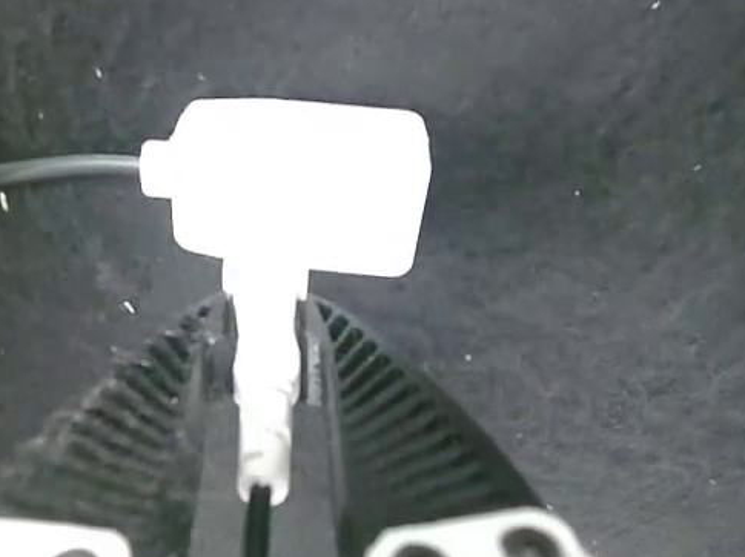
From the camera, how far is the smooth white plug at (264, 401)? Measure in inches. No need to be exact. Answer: Roughly 5 in
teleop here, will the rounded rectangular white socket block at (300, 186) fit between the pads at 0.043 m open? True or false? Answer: True
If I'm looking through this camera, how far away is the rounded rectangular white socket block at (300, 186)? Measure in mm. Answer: Roughly 125 mm
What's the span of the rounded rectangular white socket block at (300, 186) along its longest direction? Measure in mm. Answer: Roughly 53 mm
